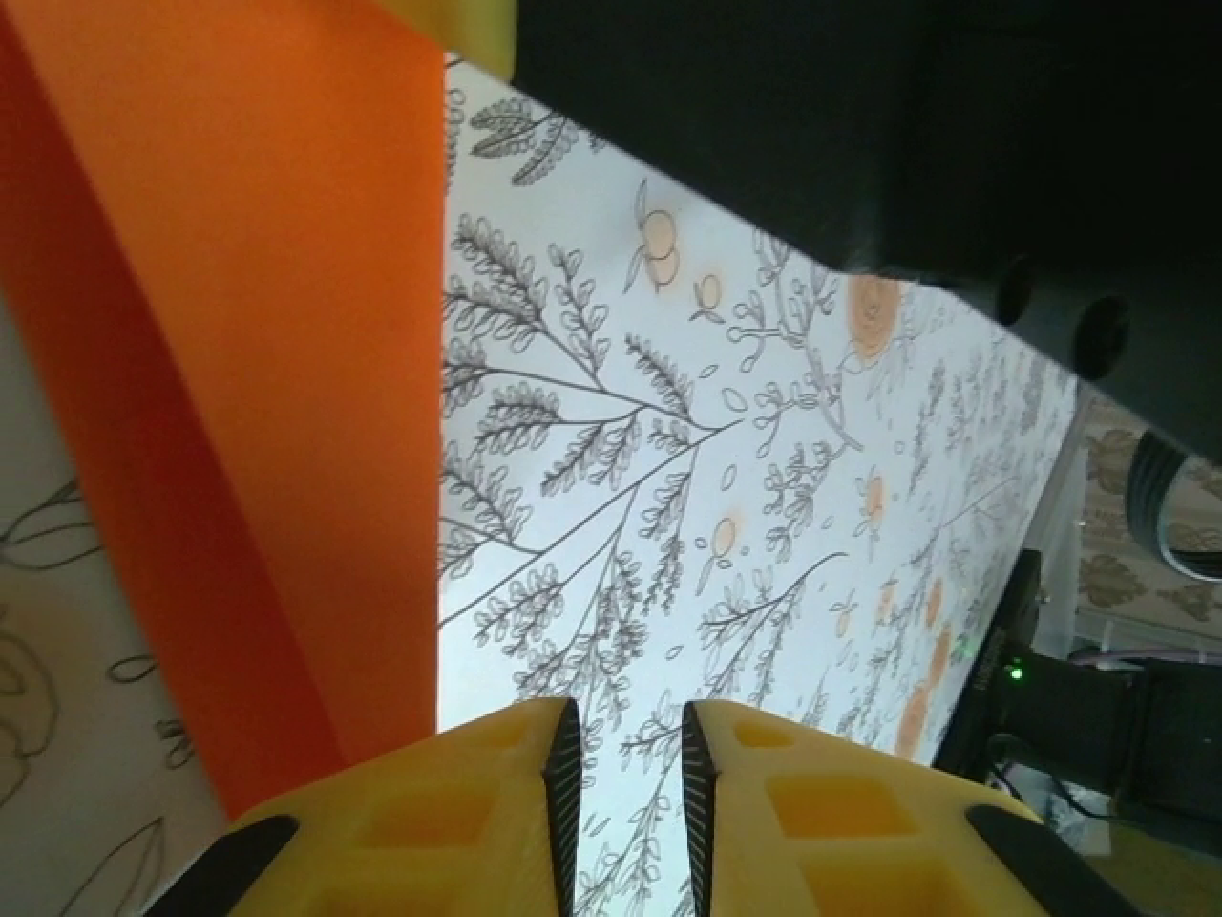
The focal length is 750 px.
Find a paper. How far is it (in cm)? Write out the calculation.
Location: (287, 381)
Edge pixels: (54, 409), (440, 409)
Span in pixels = 440 - 54 = 386 px
Physical span ~ 4.2 cm
Distance from the camera = focal length * physical span / span in pixels = 750 * 4.2 / 386 = 8.2 cm
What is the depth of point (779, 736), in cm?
7.7
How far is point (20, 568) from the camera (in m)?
0.07
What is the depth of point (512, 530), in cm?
11.8
